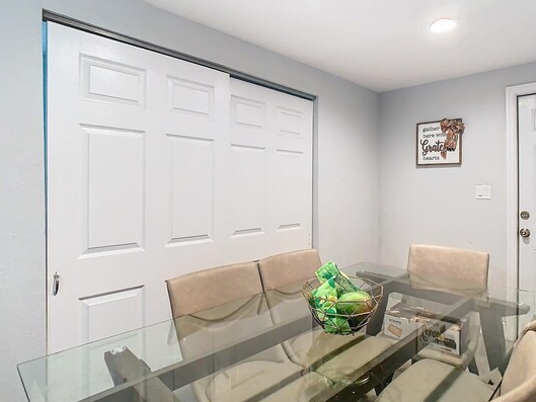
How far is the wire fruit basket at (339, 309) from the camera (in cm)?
124.7
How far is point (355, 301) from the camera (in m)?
1.237
